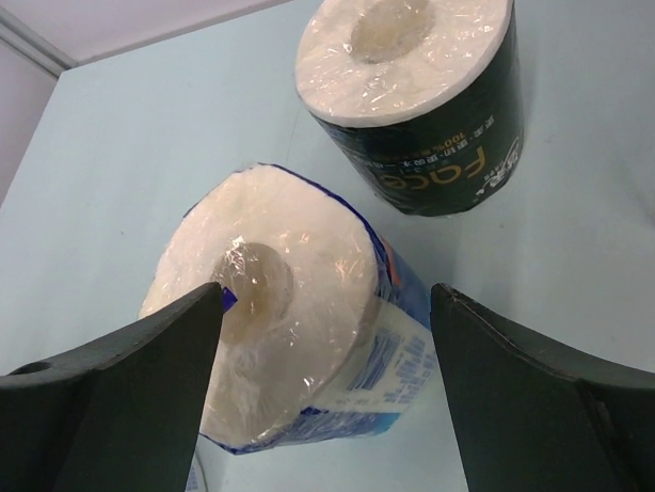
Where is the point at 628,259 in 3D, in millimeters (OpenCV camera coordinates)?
(146, 7, 199)

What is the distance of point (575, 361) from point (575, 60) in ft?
0.776

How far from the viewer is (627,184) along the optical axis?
21.2 centimetres

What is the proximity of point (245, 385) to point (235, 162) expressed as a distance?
0.243m

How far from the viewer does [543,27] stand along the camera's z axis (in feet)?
0.872

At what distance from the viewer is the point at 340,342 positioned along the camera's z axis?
132 mm

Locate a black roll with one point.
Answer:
(414,94)

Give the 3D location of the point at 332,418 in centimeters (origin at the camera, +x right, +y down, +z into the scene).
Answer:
(0.2, 6.2, 14.8)

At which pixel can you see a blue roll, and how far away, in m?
(292, 329), 0.140 m

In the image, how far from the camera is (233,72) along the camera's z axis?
395 millimetres

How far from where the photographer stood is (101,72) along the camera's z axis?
0.518 m

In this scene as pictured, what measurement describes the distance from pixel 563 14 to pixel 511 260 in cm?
16.8

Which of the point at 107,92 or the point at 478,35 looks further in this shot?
the point at 107,92

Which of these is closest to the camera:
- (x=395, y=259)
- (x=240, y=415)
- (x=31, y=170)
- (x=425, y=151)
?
(x=240, y=415)

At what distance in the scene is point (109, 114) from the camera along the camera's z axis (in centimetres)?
47.1

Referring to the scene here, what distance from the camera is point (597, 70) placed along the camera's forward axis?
240 millimetres

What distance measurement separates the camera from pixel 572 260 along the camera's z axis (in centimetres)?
21.0

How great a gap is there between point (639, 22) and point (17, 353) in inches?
21.54

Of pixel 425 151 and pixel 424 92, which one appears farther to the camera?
pixel 425 151
